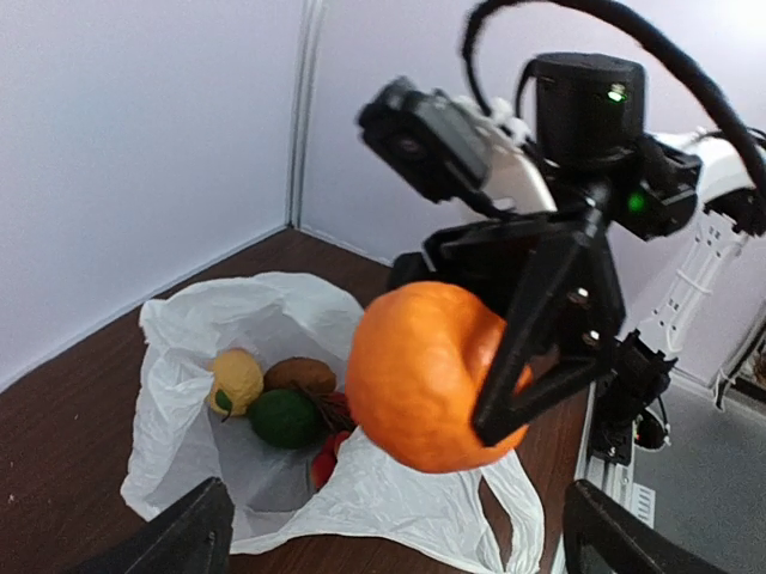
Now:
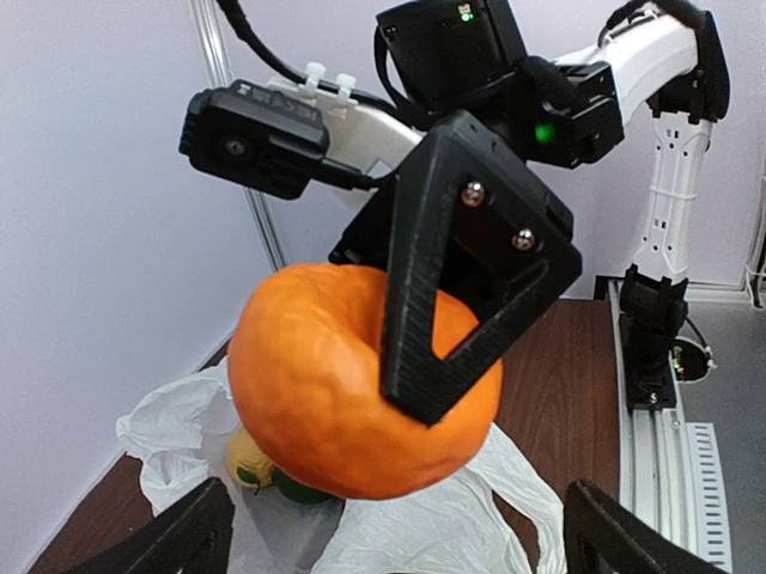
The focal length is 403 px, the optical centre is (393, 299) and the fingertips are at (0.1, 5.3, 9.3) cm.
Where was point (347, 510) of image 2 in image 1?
[341, 465]
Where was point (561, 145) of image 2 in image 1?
[644, 220]
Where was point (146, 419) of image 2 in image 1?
[177, 310]
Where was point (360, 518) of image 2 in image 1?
[357, 476]
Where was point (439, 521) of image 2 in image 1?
[426, 499]
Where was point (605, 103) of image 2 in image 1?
[690, 196]
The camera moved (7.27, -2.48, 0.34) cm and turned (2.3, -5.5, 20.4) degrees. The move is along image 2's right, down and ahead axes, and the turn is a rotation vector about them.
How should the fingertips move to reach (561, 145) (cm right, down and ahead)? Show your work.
In image 1: (644, 220)
Lens distortion: too large to triangulate
Depth ≈ 20.3 cm
Right of the camera ≈ 9.5 cm
Down from the camera ≈ -8.7 cm
From the fingertips = (right, down, depth) - fingertips = (9.5, -8.7, 20.3) - (0.1, 5.3, 9.3) = (9.4, -14.0, 11.0) cm
Between the fingers? no
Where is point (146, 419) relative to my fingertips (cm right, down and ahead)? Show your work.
In image 1: (177, 310)
Lens distortion: too large to triangulate
Depth ≈ 23.6 cm
Right of the camera ≈ -17.1 cm
Down from the camera ≈ 8.4 cm
From the fingertips = (right, down, depth) - fingertips = (-17.1, 8.4, 23.6) - (0.1, 5.3, 9.3) = (-17.2, 3.1, 14.3) cm
Between the fingers? no
